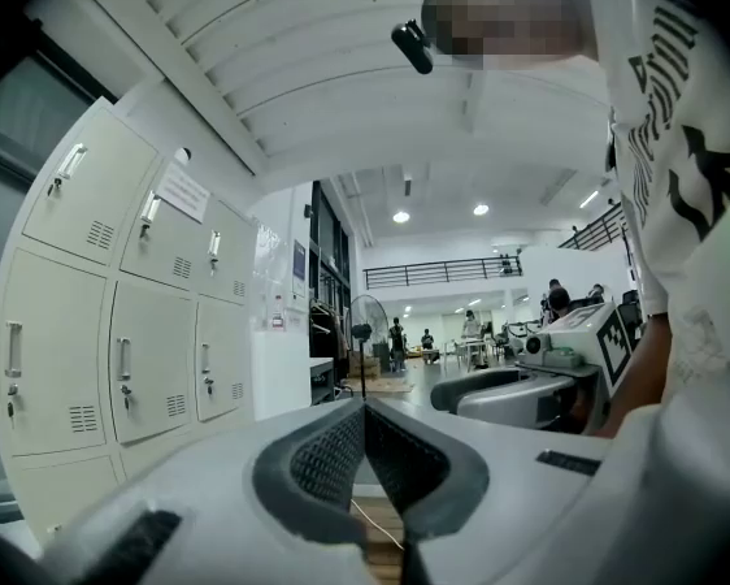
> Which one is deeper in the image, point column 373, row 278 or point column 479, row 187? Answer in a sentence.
I think point column 373, row 278.
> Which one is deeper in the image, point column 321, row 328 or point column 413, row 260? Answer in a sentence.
I think point column 413, row 260.
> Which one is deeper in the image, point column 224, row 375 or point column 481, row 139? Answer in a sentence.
I think point column 481, row 139.
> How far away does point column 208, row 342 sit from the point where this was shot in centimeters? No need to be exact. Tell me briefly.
Looks like 59cm.
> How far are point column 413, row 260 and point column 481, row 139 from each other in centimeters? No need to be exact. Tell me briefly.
Best guess: 532cm.
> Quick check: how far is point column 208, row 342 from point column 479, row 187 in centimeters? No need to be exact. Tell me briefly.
~642cm
